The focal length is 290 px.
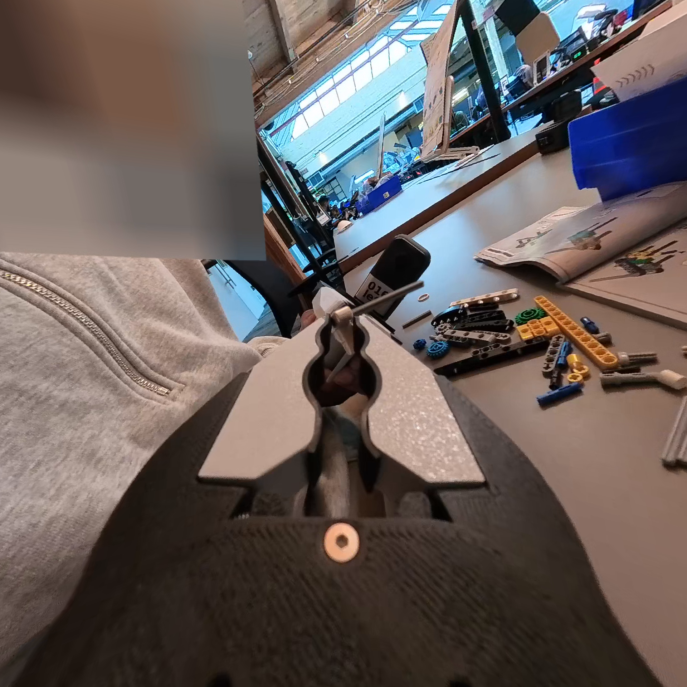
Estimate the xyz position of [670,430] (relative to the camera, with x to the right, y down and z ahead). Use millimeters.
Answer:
(151, 41, 134)

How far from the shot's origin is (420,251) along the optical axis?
28.0cm

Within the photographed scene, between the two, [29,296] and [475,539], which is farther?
[29,296]

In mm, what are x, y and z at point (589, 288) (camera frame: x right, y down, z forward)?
(198, -44, 232)

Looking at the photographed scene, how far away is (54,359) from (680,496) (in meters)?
0.289

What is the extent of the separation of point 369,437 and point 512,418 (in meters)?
0.150

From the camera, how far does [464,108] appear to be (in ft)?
14.252

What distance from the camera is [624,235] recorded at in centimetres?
24.1

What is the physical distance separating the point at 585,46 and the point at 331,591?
2968 mm

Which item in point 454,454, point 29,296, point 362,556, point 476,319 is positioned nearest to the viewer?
point 362,556

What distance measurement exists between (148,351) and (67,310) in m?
0.050

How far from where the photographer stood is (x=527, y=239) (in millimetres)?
365

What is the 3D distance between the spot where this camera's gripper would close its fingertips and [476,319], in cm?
18.1

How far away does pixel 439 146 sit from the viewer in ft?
3.780

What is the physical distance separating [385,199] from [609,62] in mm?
1919

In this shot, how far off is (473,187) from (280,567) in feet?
3.105

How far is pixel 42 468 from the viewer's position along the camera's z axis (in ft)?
0.402

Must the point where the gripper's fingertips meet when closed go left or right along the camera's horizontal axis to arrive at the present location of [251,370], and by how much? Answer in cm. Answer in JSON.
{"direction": "left", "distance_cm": 3.1}

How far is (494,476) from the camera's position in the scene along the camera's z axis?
0.064 metres

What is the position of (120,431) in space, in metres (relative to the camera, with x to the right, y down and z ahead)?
(-0.122, 0.048, 0.158)

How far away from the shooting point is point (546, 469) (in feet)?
0.488

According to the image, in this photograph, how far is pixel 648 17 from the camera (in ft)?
4.962

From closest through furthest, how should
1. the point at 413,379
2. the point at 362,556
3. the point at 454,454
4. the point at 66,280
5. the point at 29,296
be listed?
the point at 362,556 → the point at 454,454 → the point at 413,379 → the point at 29,296 → the point at 66,280

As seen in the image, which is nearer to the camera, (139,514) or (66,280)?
(139,514)

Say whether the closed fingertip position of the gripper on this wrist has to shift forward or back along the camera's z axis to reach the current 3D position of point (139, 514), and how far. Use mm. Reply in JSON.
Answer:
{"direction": "back", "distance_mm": 95}

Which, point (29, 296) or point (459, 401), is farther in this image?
point (29, 296)

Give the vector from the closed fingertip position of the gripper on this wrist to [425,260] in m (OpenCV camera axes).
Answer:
(0.080, -0.067, 0.130)
